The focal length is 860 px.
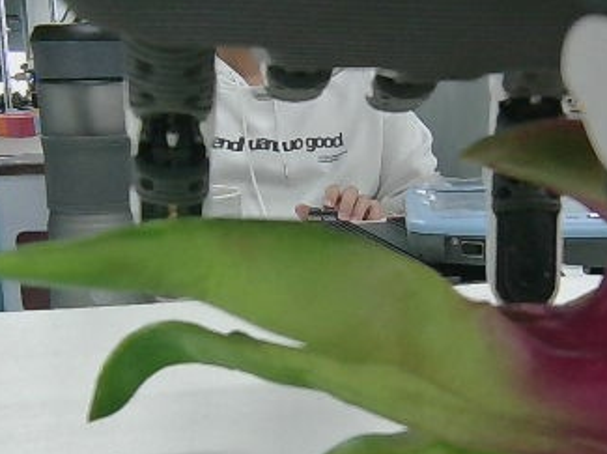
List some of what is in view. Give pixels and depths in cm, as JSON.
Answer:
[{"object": "dragon fruit", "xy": [337, 337], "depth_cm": 14.3}]

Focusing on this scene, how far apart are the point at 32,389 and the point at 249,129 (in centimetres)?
106.4

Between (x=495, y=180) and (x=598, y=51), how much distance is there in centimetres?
9.5

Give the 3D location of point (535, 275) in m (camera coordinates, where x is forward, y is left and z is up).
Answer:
(0.183, -0.050, -0.010)

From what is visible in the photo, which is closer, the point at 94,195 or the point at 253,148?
the point at 94,195

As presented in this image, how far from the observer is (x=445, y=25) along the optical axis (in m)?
0.10

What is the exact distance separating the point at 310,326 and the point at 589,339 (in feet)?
0.16

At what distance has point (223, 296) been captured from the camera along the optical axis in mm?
140

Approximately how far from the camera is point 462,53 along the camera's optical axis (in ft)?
0.33

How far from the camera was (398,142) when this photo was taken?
1423mm

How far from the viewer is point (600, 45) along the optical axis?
0.270 ft

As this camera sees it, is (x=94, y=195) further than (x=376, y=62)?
Yes

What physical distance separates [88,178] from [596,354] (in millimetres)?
503

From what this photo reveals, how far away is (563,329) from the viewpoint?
152mm

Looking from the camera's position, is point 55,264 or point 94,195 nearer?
point 55,264

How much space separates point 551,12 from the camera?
0.09 meters

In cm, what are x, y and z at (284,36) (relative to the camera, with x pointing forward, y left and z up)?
(9.9, 0.2, 2.1)

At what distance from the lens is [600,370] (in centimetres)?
14.4
